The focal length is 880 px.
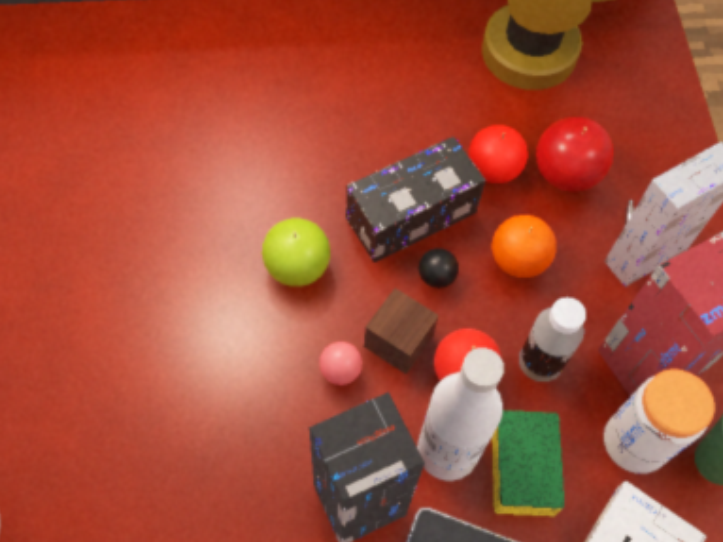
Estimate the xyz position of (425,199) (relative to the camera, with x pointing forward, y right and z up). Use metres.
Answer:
(0.921, 0.067, 0.074)

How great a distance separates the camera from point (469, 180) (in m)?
0.932

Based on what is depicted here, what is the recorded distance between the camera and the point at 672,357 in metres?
0.796

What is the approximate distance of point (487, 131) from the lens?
98.1 centimetres

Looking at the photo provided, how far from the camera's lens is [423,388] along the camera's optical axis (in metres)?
0.901

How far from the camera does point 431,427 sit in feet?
2.517

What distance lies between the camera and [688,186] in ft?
2.702

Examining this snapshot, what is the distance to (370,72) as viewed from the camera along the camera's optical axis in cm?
108.2

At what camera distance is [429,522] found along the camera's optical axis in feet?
2.732

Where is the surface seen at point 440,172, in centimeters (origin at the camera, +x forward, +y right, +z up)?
(93.6, 8.4, 10.4)
